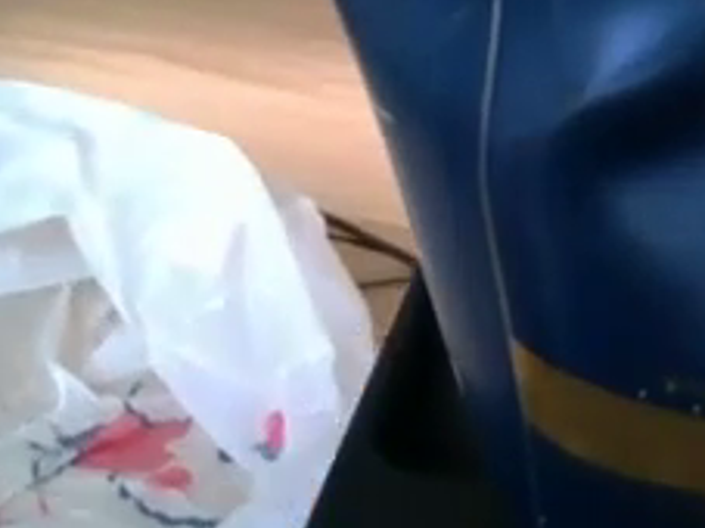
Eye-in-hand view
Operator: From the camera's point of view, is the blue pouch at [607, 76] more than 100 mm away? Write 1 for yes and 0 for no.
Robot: 0
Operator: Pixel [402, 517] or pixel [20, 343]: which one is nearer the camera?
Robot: pixel [402, 517]
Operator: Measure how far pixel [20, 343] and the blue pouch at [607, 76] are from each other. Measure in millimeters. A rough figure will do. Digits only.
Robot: 444
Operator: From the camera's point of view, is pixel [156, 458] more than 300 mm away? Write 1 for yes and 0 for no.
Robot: 1
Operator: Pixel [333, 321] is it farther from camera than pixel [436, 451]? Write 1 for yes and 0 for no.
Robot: 1
